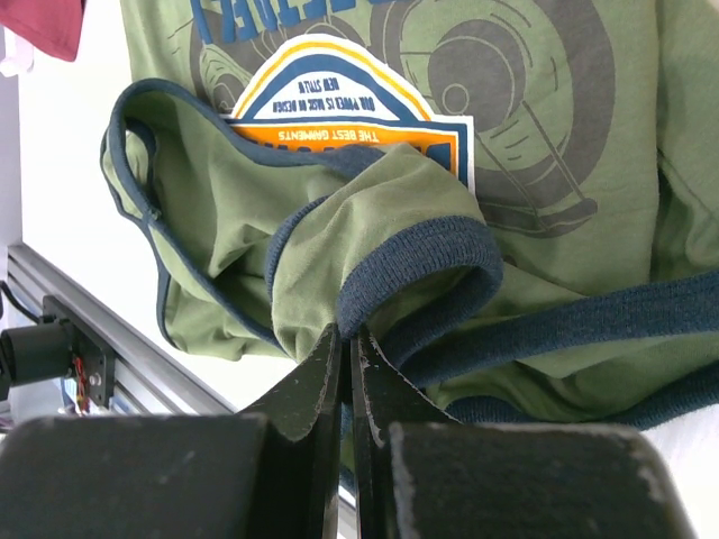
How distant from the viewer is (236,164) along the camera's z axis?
24.8 centimetres

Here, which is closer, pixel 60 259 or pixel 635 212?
pixel 635 212

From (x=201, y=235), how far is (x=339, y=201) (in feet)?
0.46

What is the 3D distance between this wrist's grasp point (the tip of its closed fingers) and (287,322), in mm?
22

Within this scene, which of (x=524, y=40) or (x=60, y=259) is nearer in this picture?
(x=524, y=40)

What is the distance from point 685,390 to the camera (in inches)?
5.36

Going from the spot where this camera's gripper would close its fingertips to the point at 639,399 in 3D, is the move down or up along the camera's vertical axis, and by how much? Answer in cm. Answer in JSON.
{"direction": "down", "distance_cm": 2.2}

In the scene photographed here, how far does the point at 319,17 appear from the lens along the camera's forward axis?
0.18 meters

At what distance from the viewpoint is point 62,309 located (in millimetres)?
509

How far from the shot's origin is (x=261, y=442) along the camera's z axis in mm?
33

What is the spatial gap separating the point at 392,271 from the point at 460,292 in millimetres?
37

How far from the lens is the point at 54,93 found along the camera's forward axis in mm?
495

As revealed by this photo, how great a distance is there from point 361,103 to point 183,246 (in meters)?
0.14

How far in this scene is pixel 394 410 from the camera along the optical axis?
79mm

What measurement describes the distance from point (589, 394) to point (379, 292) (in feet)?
0.29

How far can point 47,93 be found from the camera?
1.680ft

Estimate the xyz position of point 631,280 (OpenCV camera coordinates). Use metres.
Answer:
(0.086, 0.002, 0.137)

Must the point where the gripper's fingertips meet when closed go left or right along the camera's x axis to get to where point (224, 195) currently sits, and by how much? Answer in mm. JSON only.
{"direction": "left", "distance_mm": 67}

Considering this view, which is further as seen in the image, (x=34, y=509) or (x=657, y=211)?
(x=657, y=211)

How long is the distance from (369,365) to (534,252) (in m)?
0.08

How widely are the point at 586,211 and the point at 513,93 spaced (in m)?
0.04

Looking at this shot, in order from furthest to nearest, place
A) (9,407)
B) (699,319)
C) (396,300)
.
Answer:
(9,407) > (396,300) > (699,319)

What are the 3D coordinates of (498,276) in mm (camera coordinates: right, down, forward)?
(44, 1, 141)

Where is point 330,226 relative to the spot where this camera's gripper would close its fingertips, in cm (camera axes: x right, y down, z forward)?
(-0.6, -3.6, -0.3)

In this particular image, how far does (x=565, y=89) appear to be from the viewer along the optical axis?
0.13m

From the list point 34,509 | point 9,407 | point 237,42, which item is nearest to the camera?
point 34,509

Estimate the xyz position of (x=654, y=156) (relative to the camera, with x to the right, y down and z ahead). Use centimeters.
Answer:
(8.6, -3.4, 12.8)
